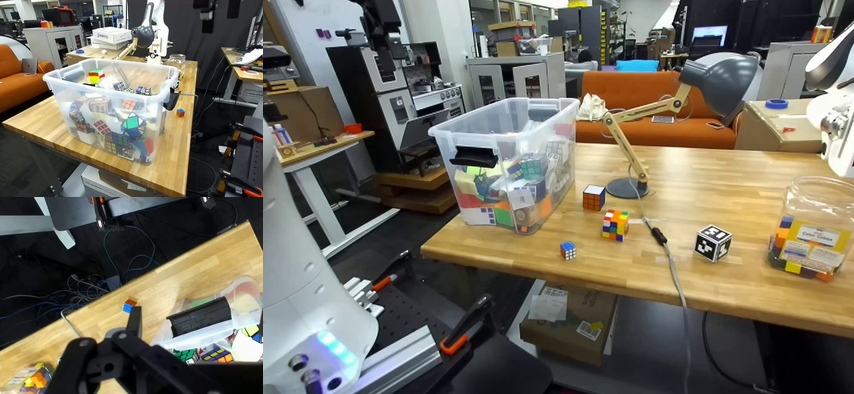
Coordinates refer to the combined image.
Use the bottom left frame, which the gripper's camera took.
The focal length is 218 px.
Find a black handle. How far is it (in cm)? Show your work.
Pixel: (200, 317)
Edge pixels: (171, 327), (229, 306)
Size in the image = sqrt((229 - 171)^2 + (327 - 306)^2) = 62 px
Real size: about 11.3 cm
Distance from the camera = focal length * real size / size in the image = 218 * 11.3 / 62 = 39.7 cm
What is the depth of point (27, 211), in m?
1.54
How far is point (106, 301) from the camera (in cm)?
69.8
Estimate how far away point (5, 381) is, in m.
0.94
